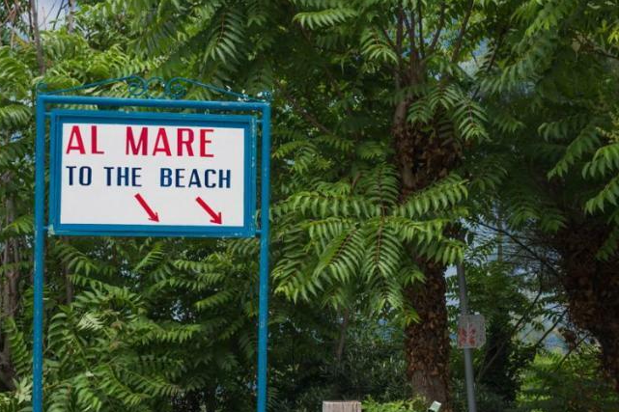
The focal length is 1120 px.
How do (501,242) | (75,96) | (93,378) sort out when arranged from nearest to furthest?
(75,96) → (93,378) → (501,242)

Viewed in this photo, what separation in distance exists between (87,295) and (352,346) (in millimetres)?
4466

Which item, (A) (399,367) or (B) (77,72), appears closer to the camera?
(B) (77,72)

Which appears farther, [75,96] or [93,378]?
[93,378]

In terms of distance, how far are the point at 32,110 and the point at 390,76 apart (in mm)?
3660

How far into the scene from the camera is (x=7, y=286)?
12.3 m

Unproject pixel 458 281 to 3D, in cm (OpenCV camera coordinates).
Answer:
(183, 92, 1372)

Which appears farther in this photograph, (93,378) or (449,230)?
(449,230)

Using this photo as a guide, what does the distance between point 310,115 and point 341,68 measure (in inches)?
23.8

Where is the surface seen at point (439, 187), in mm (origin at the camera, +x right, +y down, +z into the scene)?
(1203, -171, 10350)

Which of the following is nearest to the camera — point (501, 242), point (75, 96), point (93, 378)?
point (75, 96)

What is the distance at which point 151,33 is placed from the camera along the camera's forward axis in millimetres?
11374

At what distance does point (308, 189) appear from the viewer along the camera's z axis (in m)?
10.9

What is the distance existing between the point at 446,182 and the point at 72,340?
12.1ft

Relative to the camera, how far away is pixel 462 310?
12842 millimetres

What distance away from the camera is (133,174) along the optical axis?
7.41 meters

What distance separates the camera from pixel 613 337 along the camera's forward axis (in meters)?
12.9

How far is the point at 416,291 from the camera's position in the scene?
11525mm

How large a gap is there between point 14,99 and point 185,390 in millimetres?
3297

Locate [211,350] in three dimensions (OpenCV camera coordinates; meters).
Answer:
(-0.99, 1.46, 11.39)

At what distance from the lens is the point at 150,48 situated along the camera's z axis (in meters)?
11.6

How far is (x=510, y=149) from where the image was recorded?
11611 mm

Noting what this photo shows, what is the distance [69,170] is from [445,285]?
6240 mm
